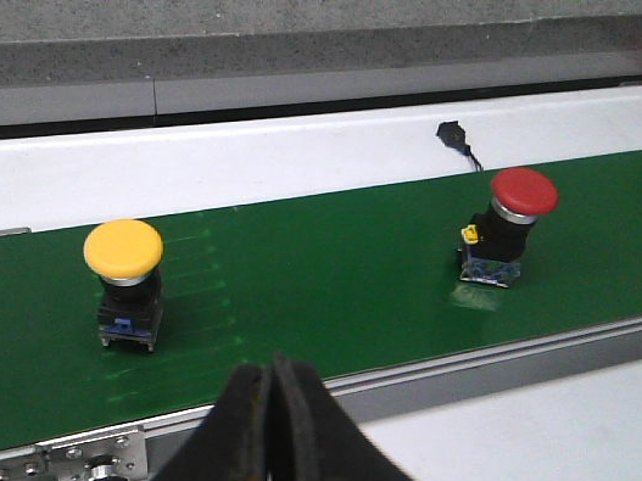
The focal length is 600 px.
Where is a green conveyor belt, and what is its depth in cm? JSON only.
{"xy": [338, 280], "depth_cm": 38.7}
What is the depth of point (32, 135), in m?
0.561
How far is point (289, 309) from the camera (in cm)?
37.0
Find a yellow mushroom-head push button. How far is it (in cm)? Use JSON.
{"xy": [124, 249], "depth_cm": 29.3}
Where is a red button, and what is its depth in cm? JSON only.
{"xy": [525, 191], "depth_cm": 34.6}
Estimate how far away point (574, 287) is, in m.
0.398
